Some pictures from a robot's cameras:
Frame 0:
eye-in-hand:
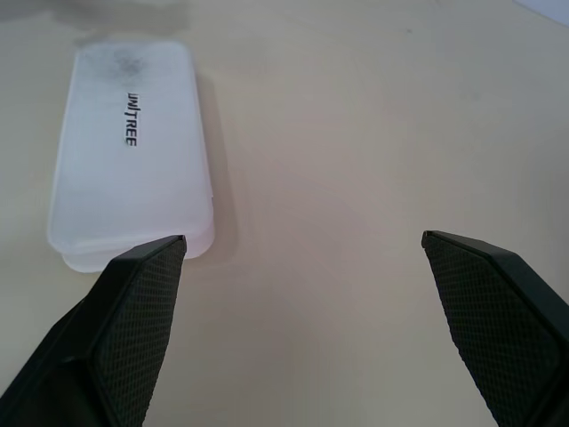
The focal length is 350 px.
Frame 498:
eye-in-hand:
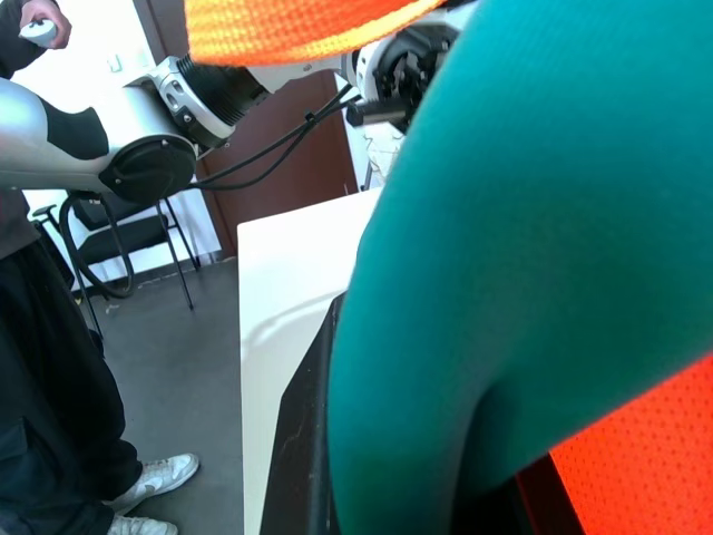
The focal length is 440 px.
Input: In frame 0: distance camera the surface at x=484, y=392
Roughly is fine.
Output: roughly 72 millimeters
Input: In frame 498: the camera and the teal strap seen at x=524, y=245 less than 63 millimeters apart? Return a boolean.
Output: true
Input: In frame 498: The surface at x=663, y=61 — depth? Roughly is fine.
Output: roughly 40 millimeters
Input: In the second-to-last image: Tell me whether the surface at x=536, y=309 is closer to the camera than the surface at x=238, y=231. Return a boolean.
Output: true
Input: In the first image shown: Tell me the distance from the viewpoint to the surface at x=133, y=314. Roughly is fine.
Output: roughly 66 millimeters
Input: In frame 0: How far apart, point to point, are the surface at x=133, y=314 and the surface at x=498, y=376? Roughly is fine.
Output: roughly 72 millimeters
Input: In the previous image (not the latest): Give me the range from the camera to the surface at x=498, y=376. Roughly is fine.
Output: roughly 68 millimeters
